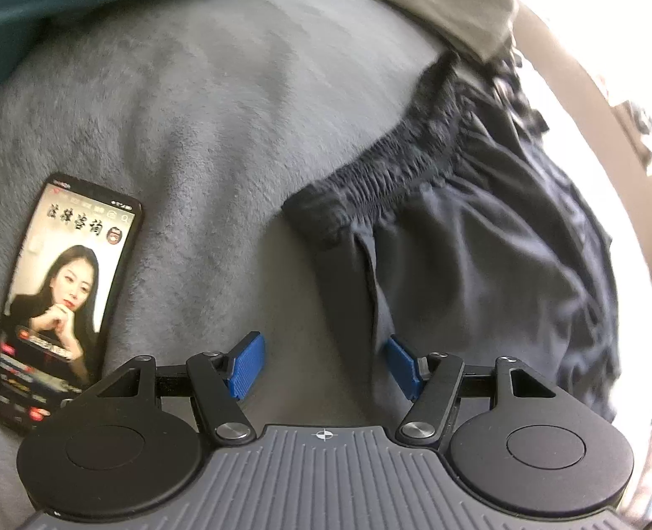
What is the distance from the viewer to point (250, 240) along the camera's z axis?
0.179 metres

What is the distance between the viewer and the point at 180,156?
17.2 centimetres

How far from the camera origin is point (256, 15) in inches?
9.24

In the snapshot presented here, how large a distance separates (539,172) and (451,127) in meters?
0.159

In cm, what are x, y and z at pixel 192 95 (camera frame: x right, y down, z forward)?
(-9.5, -12.1, 18.6)

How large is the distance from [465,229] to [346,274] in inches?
4.12

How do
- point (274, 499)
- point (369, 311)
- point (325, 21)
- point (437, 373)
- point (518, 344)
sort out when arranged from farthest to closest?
point (325, 21)
point (518, 344)
point (369, 311)
point (437, 373)
point (274, 499)

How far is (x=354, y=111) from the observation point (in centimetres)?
23.8

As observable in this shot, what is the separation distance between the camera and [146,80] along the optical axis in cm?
17.4

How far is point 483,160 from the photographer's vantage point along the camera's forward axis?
0.804 feet

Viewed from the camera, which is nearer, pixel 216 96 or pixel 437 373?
pixel 437 373

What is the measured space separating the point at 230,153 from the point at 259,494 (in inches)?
7.42

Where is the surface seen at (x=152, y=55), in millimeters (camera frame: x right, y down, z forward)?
(-139, -170, 180)

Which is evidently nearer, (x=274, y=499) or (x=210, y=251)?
(x=274, y=499)

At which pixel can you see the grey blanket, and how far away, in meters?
(207,116), 0.186 meters

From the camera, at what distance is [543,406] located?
0.198 ft

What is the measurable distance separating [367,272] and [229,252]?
0.256ft

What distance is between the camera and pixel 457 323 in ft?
0.571
